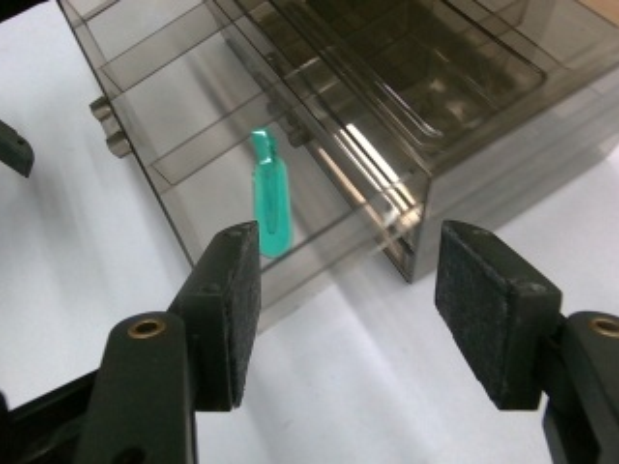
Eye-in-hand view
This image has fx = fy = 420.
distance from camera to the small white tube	Not visible
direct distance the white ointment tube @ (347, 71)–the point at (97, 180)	Not found
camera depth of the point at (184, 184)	27.1 centimeters
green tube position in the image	(271, 198)
